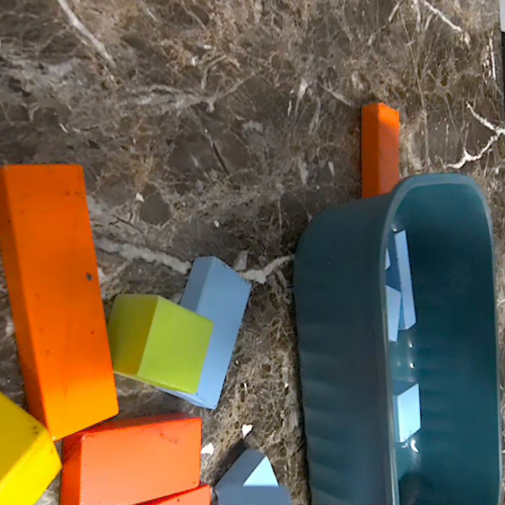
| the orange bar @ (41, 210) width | 3.0 centimetres |
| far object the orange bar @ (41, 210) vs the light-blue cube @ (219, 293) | The light-blue cube |
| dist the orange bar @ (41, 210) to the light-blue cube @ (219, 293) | 8.7 centimetres |
